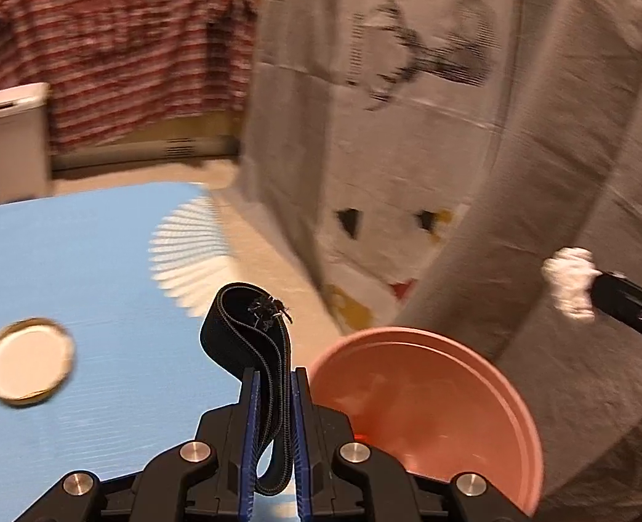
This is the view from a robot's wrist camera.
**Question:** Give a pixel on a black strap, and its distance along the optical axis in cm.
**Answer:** column 247, row 323, 12.9 centimetres

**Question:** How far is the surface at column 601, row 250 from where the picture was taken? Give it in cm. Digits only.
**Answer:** 31.1

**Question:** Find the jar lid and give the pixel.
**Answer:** column 28, row 362

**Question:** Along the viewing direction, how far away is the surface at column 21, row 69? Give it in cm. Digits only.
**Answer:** 71.2

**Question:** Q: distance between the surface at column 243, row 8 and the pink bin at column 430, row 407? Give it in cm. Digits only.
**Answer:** 110.5

